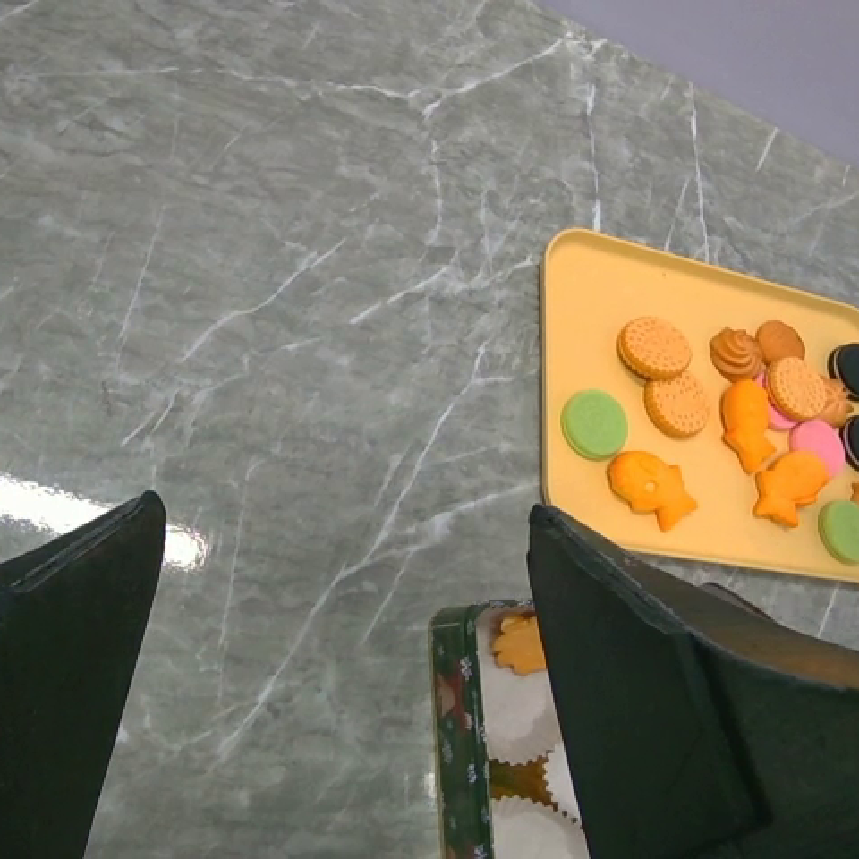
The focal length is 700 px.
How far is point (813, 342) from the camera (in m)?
0.541
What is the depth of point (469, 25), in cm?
53.0
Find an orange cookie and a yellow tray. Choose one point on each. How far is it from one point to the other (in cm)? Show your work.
Orange cookie: at (654, 349), depth ≈ 46.5 cm
Yellow tray: at (602, 281), depth ≈ 49.2 cm
Difference in the image plane ≈ 5.7 cm
Depth difference = 49.2 - 46.5 = 2.7 cm
Straight-line distance = sqrt(difference in the image plane^2 + depth difference^2) = sqrt(5.7^2 + 2.7^2) = 6.3 cm
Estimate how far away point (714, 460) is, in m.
0.475
